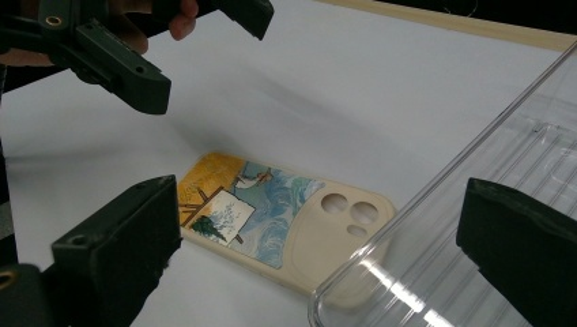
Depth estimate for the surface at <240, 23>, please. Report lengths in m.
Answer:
0.198 m
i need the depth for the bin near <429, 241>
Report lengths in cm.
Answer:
18.7 cm
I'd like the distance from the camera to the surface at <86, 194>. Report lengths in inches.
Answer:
10.7 in
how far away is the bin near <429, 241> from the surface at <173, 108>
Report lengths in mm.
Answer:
301 mm
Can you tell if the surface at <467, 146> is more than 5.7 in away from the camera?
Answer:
Yes
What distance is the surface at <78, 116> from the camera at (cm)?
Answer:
37.5 cm
